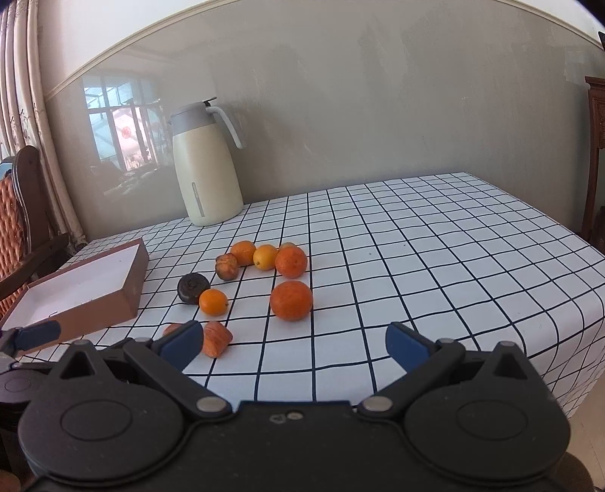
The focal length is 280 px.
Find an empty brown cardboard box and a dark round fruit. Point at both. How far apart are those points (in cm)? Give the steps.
Empty brown cardboard box: at (130, 291), depth ≈ 34.3 cm
Dark round fruit: at (193, 288), depth ≈ 33.6 cm
Difference across the image ≈ 10.2 cm
Depth difference = 34.3 − 33.6 = 0.7 cm
Distance = √(difference across the image² + depth difference²) = √(10.2² + 0.7²) = 10.2 cm
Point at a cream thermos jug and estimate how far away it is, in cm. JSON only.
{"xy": [206, 166], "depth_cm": 55.0}
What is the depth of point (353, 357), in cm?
22.5
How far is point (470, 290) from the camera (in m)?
0.26
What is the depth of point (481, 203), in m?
0.45
